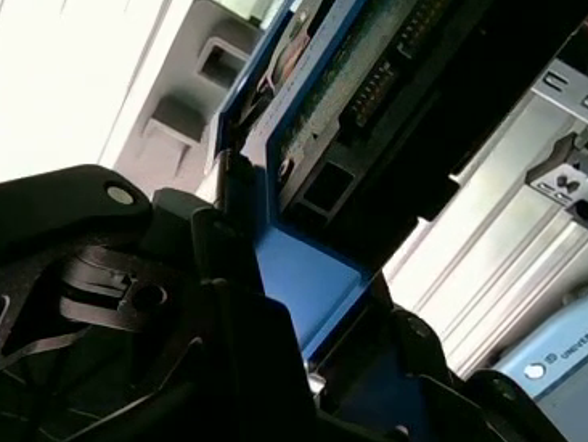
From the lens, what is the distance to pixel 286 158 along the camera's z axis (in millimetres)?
149

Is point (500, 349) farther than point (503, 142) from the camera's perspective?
Yes

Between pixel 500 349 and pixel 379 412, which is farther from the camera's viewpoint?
pixel 500 349

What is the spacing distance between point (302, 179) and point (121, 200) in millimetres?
40

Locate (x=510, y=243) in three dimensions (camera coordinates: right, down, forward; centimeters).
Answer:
(17.8, 1.9, 54.4)

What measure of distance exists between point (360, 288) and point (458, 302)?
0.462 m

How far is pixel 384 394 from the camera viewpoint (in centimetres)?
11.4

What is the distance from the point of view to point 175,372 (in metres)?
0.094

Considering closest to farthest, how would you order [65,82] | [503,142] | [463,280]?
1. [65,82]
2. [503,142]
3. [463,280]

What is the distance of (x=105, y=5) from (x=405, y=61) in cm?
37.1

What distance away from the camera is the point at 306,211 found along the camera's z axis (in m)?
0.131

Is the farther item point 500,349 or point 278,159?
point 500,349

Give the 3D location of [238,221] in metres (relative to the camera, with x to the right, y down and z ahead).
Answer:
(-0.012, 0.000, 0.132)

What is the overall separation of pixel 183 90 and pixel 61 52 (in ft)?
0.301

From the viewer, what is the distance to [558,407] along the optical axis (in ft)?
1.908

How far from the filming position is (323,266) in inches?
5.11

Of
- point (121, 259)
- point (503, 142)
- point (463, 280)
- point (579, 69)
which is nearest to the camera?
point (121, 259)

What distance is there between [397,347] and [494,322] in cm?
49.2

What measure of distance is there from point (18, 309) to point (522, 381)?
54.4 cm

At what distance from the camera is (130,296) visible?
0.108m

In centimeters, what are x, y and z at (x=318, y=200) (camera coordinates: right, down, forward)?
(0.5, -0.4, 13.0)

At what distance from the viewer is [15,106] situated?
470mm

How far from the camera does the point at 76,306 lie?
103 mm
